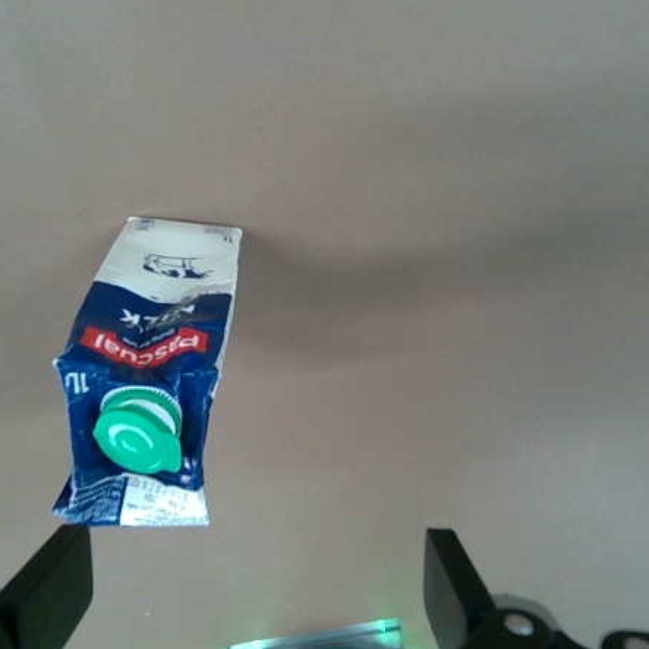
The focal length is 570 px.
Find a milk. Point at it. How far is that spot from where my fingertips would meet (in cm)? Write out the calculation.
Where the fingertips would meet: at (263, 542), depth ≈ 16.4 cm
Milk: at (153, 380), depth ≈ 22.3 cm
Forward = object depth − fingertip depth = 22.3 − 16.4 = 5.9 cm
Right of the fingertips ≈ -4.7 cm
Down from the fingertips ≈ -4.3 cm
Straight-line distance = √(forward² + right² + down²) = √(5.9² + (-4.7)² + (-4.3)²) = 8.7 cm
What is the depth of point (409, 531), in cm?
52.9
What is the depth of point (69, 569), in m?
0.137
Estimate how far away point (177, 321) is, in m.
0.255
